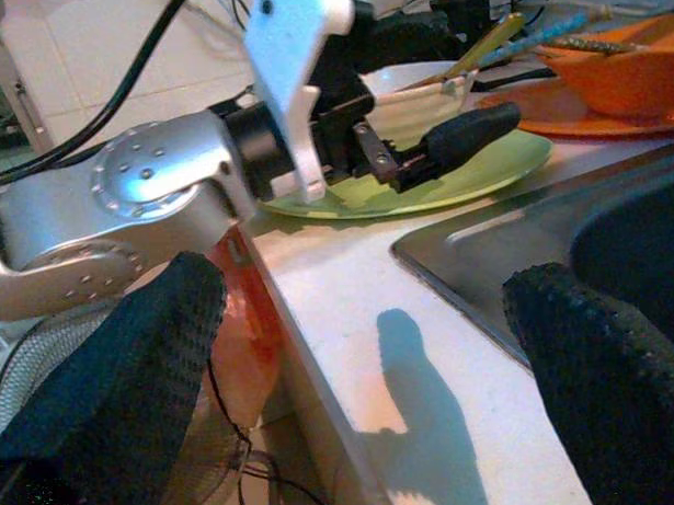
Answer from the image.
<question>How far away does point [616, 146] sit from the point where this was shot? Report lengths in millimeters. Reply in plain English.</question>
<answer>The estimated depth of point [616, 146] from the camera is 320 millimeters.</answer>
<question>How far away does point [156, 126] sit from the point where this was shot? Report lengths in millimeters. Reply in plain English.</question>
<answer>The estimated depth of point [156, 126] from the camera is 198 millimeters.</answer>
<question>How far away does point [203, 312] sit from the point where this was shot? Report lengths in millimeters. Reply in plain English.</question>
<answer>The estimated depth of point [203, 312] from the camera is 89 millimeters.</answer>
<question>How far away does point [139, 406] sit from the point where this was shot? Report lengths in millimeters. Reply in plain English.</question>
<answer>The estimated depth of point [139, 406] from the camera is 65 millimeters.</answer>
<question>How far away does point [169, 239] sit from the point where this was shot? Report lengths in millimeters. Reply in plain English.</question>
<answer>The estimated depth of point [169, 239] from the camera is 195 millimeters.</answer>
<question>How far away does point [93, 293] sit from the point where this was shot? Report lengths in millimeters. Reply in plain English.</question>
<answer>The estimated depth of point [93, 293] from the camera is 197 millimeters.</answer>
